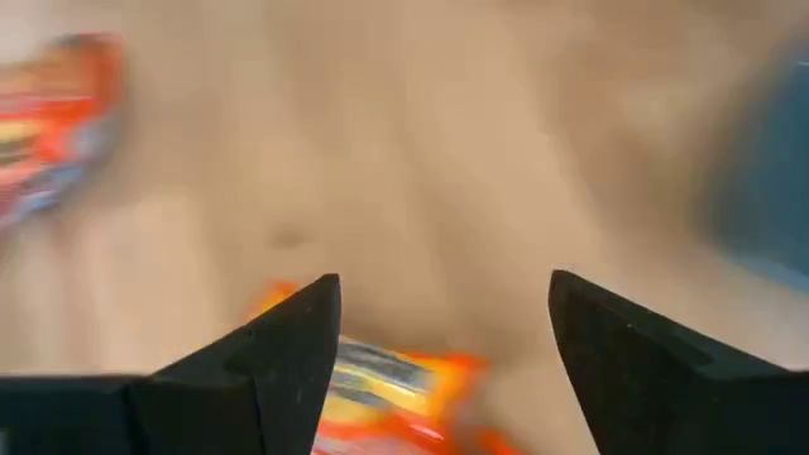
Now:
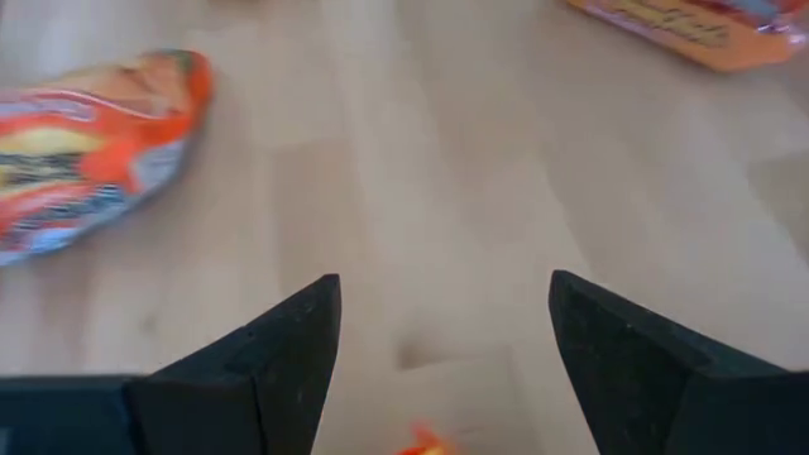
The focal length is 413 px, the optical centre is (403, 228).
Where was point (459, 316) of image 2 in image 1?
[314, 217]
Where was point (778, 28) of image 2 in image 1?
out of view
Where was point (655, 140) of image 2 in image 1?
[455, 57]
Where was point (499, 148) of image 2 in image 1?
[337, 84]
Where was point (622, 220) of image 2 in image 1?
[425, 129]
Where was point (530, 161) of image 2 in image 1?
[359, 91]
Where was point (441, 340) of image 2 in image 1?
[303, 235]
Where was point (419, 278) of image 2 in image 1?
[285, 195]
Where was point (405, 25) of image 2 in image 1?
out of view
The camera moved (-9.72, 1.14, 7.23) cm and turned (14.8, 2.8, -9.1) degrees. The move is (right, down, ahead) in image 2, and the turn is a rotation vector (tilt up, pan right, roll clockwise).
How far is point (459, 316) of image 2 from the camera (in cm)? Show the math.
Same point in image 1: (314, 217)
Lens distortion: small
Without the rotation = (314, 217) rotated by (-14.8, -2.8, 9.1) degrees = (285, 309)
Disparity in x = 285 - 459 = -174 px
Pixels from centre = 285 - 403 = -118 px
Depth = (focal length × move right - pixels from centre × move ahead) / disparity = (413 × (-9.72) - (-118) × 7.23) / (-174) = (-4014.36 - (-853.14)) / (-174) = -3161.22 / (-174) = 18.2 cm
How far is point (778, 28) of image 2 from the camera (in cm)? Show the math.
Same point in image 1: out of view, so can't triangulate
Depth by eye ≈ 19.5 cm
